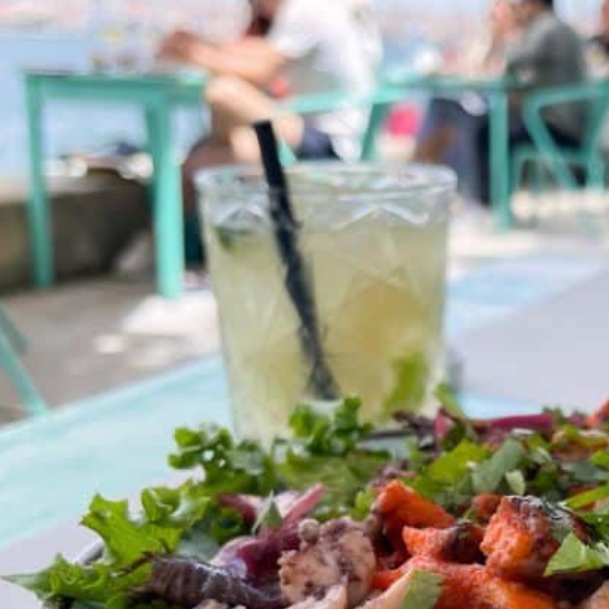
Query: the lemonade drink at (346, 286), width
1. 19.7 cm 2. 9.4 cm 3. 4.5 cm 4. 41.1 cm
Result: 2.
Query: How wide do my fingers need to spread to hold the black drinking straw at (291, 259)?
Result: 0.7 cm
